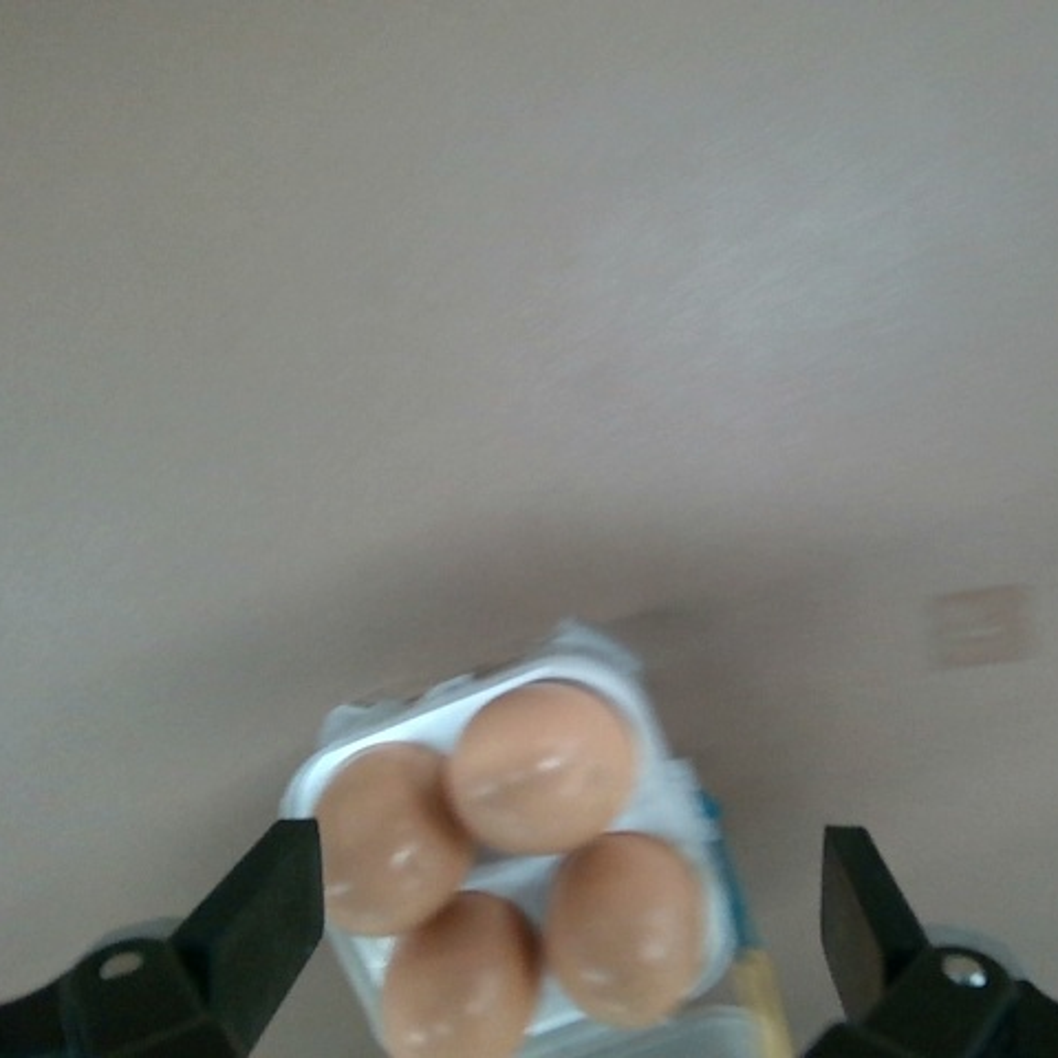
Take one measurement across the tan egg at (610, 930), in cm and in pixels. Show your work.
Physical span ≈ 3.8 cm
Opposite edges: (545, 930), (704, 930)
Span in pixels = 704 - 545 = 159 px
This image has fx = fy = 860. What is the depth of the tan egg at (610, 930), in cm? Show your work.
Depth = focal length * physical span / span in pixels = 860 * 3.8 / 159 = 20.6 cm
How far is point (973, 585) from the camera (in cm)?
25.1
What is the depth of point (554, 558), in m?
0.25
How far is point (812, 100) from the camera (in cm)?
23.7
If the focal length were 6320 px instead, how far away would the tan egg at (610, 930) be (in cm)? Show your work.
Depth = focal length * physical span / span in pixels = 6320 * 3.8 / 159 = 151.0 cm
